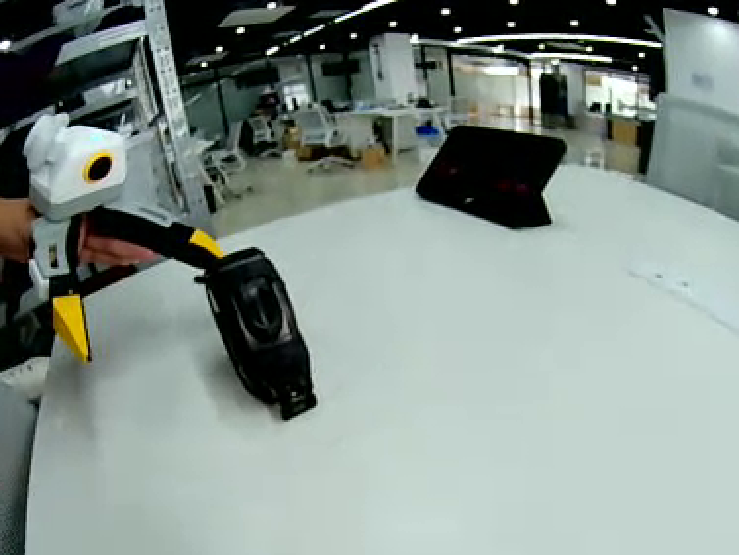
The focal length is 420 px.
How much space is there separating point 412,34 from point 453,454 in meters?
6.321

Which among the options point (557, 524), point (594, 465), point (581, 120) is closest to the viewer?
point (557, 524)

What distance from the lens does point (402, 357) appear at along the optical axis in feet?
0.933

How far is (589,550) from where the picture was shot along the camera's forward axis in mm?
137

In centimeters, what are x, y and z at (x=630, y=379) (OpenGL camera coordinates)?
(17.8, -5.8, -23.5)

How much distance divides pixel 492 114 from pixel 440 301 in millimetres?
5763

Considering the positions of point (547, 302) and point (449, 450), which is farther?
point (547, 302)

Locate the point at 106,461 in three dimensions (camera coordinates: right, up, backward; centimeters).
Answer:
(-17.4, -11.4, -21.4)

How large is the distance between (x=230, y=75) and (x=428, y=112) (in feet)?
8.924

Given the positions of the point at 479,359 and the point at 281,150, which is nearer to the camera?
the point at 479,359

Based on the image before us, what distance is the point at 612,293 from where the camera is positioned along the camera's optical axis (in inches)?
13.41

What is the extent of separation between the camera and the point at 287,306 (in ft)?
0.824

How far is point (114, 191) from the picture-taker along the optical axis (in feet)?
0.979

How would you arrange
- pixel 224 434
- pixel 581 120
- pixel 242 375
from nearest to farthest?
pixel 224 434, pixel 242 375, pixel 581 120

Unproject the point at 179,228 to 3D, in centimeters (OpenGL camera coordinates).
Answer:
(-15.9, 4.7, -32.7)

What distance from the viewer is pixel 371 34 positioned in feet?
17.484

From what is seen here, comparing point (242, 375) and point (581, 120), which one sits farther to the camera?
point (581, 120)

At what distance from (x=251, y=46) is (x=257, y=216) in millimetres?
3364

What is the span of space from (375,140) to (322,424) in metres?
4.812

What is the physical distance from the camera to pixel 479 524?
15.9cm

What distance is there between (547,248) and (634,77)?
232.20 inches

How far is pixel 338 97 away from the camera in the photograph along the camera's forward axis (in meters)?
5.692

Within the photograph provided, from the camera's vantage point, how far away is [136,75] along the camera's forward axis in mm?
1247
